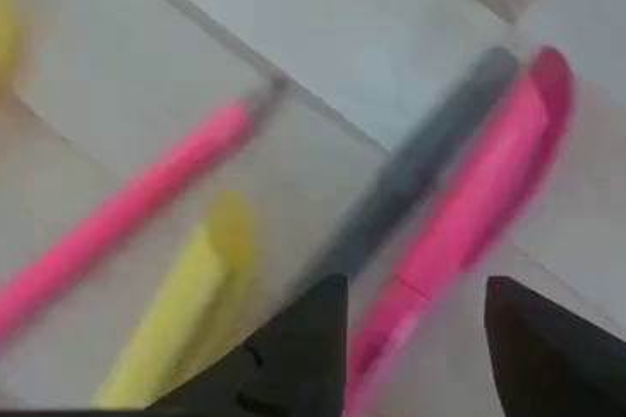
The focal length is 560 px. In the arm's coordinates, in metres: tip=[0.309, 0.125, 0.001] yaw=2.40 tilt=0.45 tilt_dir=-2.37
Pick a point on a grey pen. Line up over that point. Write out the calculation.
Grey pen: at (407, 172)
Going straight down, the gripper lands at: (411, 291)
Offset right in the image ≈ 0.000 m
Offset up in the image ≈ 0.027 m
Image right, in the arm's axes = (cos(yaw), sin(yaw)) = (cos(2.40), sin(2.40)) = (-0.737, 0.675)
Image up, in the arm's axes = (-sin(yaw), cos(yaw)) = (-0.675, -0.737)
Move = offset right · image right + offset up · image up = 0.000 · (-0.737, 0.675) + 0.027 · (-0.675, -0.737) = (-0.018, -0.020) m
New position = tip + move = (0.309, 0.125) + (-0.018, -0.020) = (0.291, 0.105) m
Length of the move = √((-0.018)² + (-0.020)²) = 0.027 m
Lined up already (within 0.02 m)? 0.027 ≥ 0.02, so no
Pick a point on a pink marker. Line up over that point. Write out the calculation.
Pink marker: at (475, 206)
Going straight down, the gripper lands at: (411, 291)
Offset right in the image ≈ 0.014 m
Offset up in the image ≈ 0.018 m
Image right, in the arm's axes = (cos(yaw), sin(yaw)) = (cos(2.40), sin(2.40)) = (-0.737, 0.675)
Image up, in the arm's axes = (-sin(yaw), cos(yaw)) = (-0.675, -0.737)
Move = offset right · image right + offset up · image up = 0.014 · (-0.737, 0.675) + 0.018 · (-0.675, -0.737) = (-0.022, -0.004) m
New position = tip + move = (0.309, 0.125) + (-0.022, -0.004) = (0.287, 0.121) m
Length of the move = √((-0.022)² + (-0.004)²) = 0.022 m
Lined up already (within 0.02 m)? 0.022 ≥ 0.02, so no
